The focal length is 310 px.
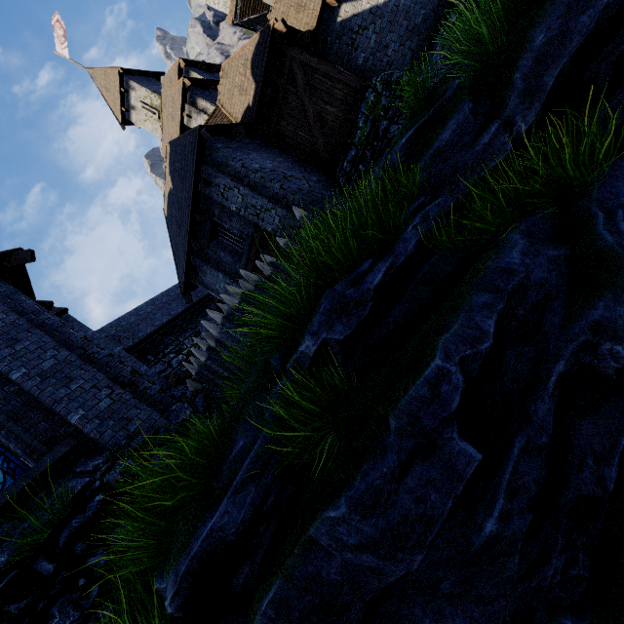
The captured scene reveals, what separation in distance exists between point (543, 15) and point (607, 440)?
15.1ft

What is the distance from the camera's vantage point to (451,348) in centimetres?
226

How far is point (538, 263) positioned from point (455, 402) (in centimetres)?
172

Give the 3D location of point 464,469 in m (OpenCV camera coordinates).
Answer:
(0.98, 1.01, 2.01)

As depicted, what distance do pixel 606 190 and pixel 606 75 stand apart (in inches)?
67.4

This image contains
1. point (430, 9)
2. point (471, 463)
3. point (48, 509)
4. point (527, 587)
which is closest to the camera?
point (471, 463)

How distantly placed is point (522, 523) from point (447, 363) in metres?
1.32

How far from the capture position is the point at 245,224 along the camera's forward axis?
11250 mm

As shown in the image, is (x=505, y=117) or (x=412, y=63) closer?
(x=505, y=117)

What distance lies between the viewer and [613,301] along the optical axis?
248 cm

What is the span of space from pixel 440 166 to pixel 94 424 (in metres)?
7.42

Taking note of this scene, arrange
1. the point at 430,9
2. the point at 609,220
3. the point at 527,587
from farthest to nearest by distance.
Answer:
1. the point at 430,9
2. the point at 609,220
3. the point at 527,587

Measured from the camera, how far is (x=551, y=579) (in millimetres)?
2338

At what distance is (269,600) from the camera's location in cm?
235

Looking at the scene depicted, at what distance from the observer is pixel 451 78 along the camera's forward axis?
5500 millimetres

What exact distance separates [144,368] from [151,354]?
29.1 ft

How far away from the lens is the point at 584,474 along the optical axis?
8.41 feet

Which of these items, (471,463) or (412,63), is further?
(412,63)

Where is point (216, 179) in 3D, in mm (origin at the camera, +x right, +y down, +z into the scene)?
(-3211, -4463, 10539)

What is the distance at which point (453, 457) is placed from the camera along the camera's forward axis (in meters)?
2.03

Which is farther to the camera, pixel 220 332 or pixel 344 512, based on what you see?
pixel 220 332

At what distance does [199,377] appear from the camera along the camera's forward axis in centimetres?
718

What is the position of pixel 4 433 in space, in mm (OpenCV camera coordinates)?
(-5423, 2140, 5500)
